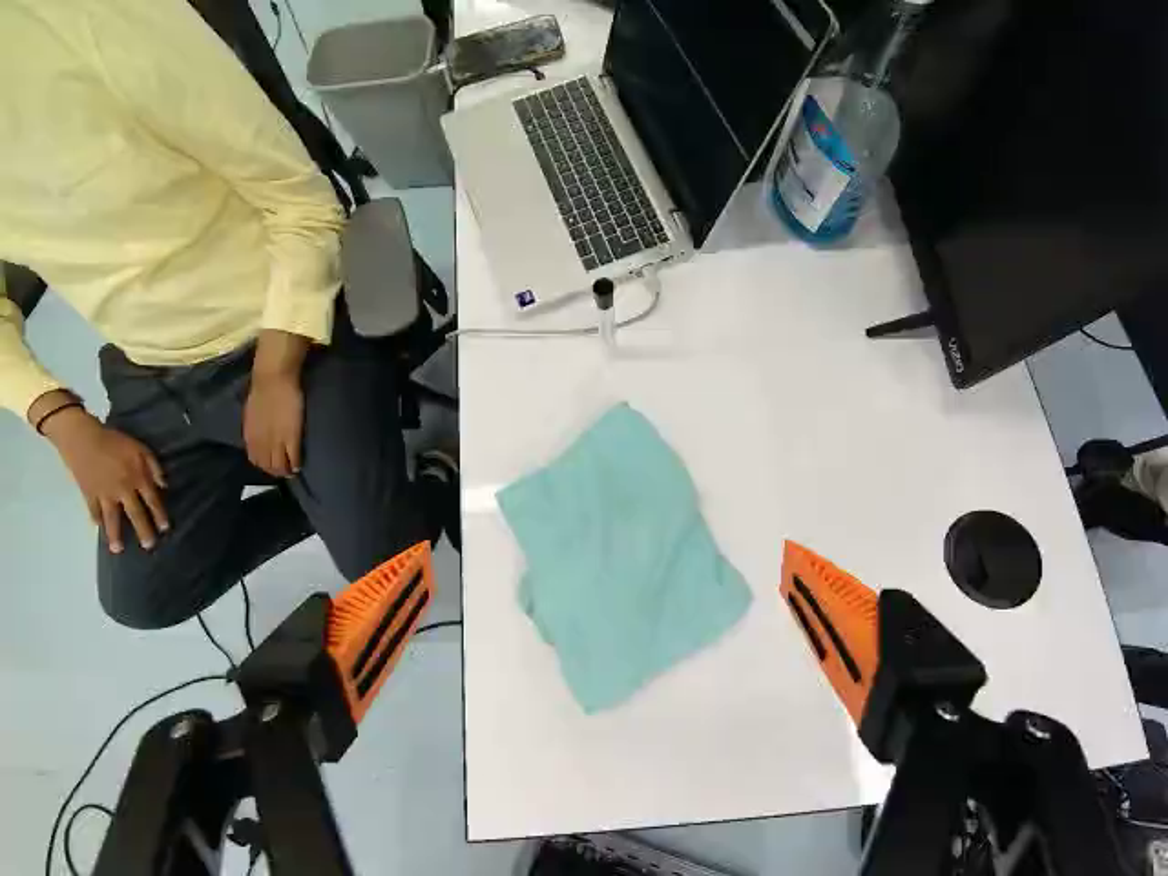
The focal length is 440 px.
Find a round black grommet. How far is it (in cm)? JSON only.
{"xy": [993, 559], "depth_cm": 40.2}
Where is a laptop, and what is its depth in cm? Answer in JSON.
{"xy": [548, 201], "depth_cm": 51.7}
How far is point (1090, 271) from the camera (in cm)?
27.6
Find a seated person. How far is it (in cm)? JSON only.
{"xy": [165, 201], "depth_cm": 50.2}
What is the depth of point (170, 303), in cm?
57.6
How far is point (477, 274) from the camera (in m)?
0.51
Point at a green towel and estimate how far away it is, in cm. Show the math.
Pixel: (630, 557)
Edges: (557, 457), (676, 662)
Size in pixels = √((676 − 557)² + (662 − 457)²) = 237 px
Actual size ≈ 22.2 cm
Depth = focal length × actual size / size in pixels = 440 × 22.2 / 237 = 41.2 cm
